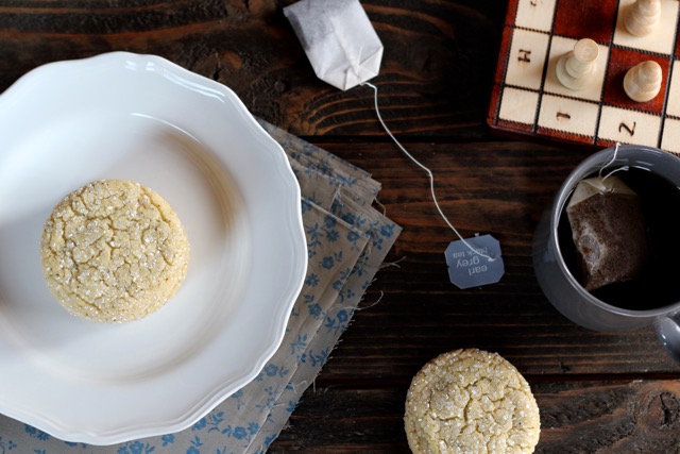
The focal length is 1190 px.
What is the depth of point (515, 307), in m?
0.618
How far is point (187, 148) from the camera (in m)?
0.601
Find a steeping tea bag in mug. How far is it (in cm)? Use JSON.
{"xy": [607, 231], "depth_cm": 56.9}
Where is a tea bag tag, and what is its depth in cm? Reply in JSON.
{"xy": [474, 262], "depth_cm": 61.6}
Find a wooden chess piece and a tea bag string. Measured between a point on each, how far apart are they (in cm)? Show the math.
Wooden chess piece: pixel (578, 65), depth ≈ 58.2 cm
Tea bag string: pixel (422, 167), depth ≈ 61.8 cm
Difference across the image ≈ 8.8 cm
Depth difference = 61.8 - 58.2 = 3.6 cm
Distance = √(difference across the image² + depth difference²) = √(8.8² + 3.6²) = 9.5 cm
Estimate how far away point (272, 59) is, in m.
0.618
